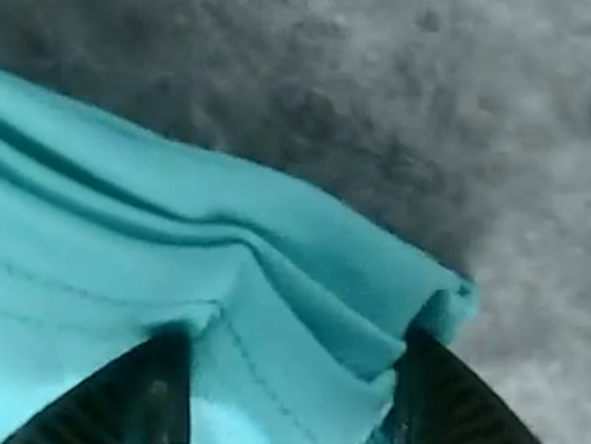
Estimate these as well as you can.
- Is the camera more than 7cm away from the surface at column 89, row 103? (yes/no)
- yes
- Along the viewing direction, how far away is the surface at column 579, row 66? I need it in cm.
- 11cm
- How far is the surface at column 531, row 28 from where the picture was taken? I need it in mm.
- 105mm
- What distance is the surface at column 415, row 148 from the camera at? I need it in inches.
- 4in
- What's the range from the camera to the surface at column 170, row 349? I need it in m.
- 0.12m
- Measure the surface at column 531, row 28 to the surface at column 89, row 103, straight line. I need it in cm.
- 6cm
